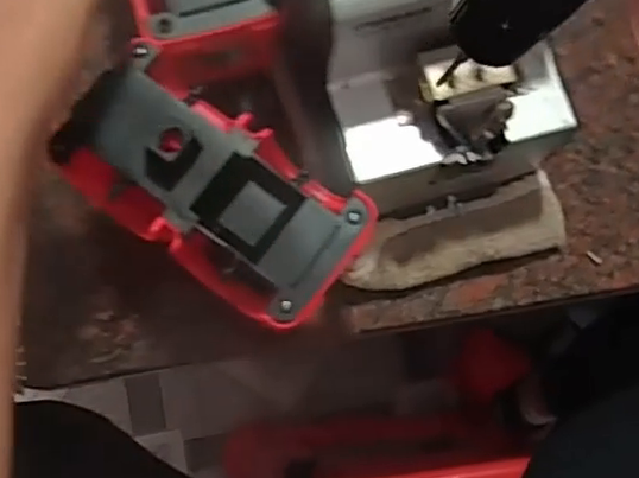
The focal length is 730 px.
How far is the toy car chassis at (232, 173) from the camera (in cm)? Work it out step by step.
Edge pixels: (79, 101), (341, 278)
Real span ≈ 15.5 cm
Span in the image = √((341 − 79)² + (278 − 101)²) = 316 px
Depth = focal length × real span / span in the image = 730 × 15.5 / 316 = 35.8 cm
